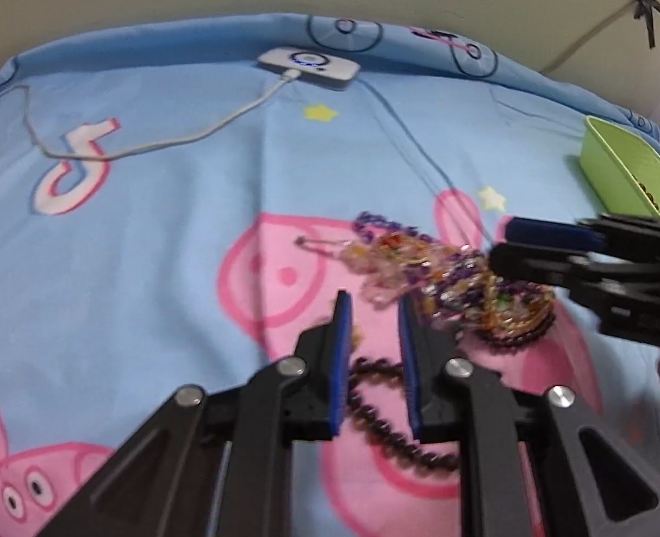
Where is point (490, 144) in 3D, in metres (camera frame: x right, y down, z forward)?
(0.148, -0.113, 0.271)

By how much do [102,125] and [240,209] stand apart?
0.16m

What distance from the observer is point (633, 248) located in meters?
0.13

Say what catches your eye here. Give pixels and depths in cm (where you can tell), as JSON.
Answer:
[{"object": "TikTok logo", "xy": [72, 169]}, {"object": "bedsheet", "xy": [161, 219], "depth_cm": 18.2}]

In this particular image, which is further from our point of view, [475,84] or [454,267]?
[475,84]

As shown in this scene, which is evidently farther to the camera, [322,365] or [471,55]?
[471,55]

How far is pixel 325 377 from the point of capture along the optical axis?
0.267 ft

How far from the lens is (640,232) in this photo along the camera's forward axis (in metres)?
0.12

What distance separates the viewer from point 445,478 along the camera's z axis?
13.1 centimetres

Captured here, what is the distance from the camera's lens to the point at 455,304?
0.18 metres

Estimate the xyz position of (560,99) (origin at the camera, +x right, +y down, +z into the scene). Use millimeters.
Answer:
(317, -229, 340)

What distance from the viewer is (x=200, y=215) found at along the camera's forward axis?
186mm

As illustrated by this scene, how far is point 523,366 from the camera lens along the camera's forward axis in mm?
164

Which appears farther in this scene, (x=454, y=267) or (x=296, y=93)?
(x=296, y=93)

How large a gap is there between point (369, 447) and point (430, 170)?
0.637 feet

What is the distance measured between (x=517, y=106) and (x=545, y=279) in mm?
304

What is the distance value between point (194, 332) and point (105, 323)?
52mm

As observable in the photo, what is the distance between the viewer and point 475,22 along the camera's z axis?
293 millimetres
